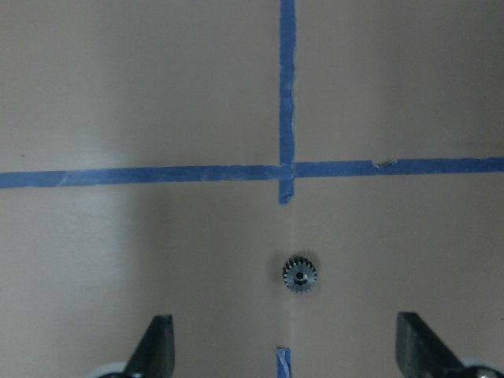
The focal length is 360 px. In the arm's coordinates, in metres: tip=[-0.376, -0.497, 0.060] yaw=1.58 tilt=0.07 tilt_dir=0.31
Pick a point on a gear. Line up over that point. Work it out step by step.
Gear: pixel (300, 272)
Where the gripper would land: (271, 264)
Error right in the picture ≈ 0.018 m
Error up in the picture ≈ -0.004 m
Picture right, in the arm's axes = (cos(yaw), sin(yaw)) = (cos(1.58), sin(1.58)) = (-0.009, 1.000)
Picture up, in the arm's axes = (-sin(yaw), cos(yaw)) = (-1.000, -0.009)
Move = error right · picture right + error up · picture up = 0.018 · (-0.009, 1.000) + (-0.004) · (-1.000, -0.009) = (0.004, 0.018) m
Target = tip + move = (-0.376, -0.497) + (0.004, 0.018) = (-0.372, -0.479) m
Length of the move = √(0.004² + 0.018²) = 0.018 m
Already lined up (within 0.02 m)? 0.018 < 0.02, so yes
